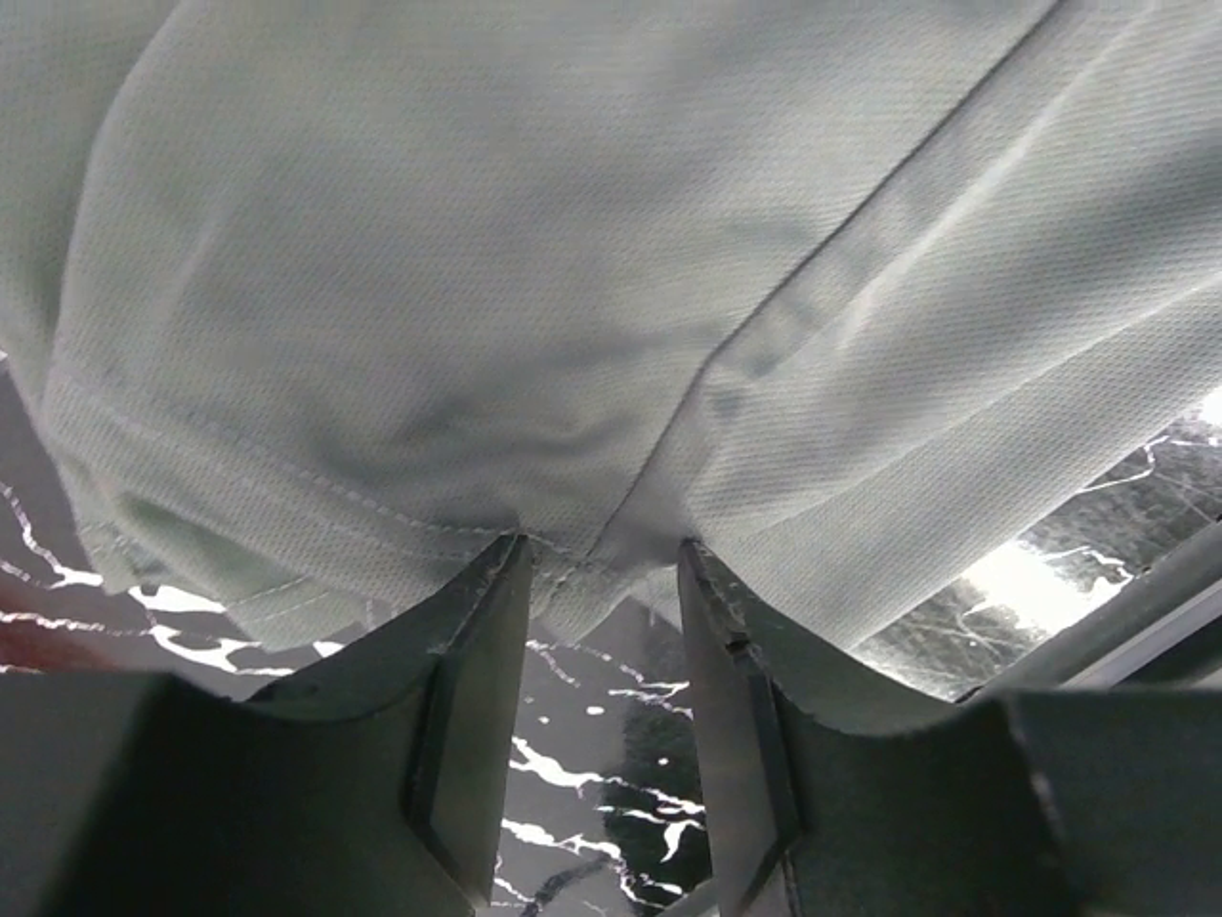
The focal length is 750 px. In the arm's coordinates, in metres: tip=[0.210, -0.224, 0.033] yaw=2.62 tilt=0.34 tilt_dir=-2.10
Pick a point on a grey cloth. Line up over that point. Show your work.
Grey cloth: pixel (812, 287)
Spot straight below the gripper: (605, 526)
Gap right in the picture ≈ 0.038 m
Gap up in the picture ≈ 0.053 m
Picture right, in the arm's axes = (cos(yaw), sin(yaw)) = (cos(2.62), sin(2.62)) = (-0.867, 0.498)
Picture up, in the arm's axes = (-sin(yaw), cos(yaw)) = (-0.498, -0.867)
Move = gap right · picture right + gap up · picture up = 0.038 · (-0.867, 0.498) + 0.053 · (-0.498, -0.867) = (-0.059, -0.027) m
New position = tip + move = (0.210, -0.224) + (-0.059, -0.027) = (0.151, -0.251) m
Length of the move = √((-0.059)² + (-0.027)²) = 0.065 m
Already lined up (within 0.02 m)? 0.065 ≥ 0.02, so no
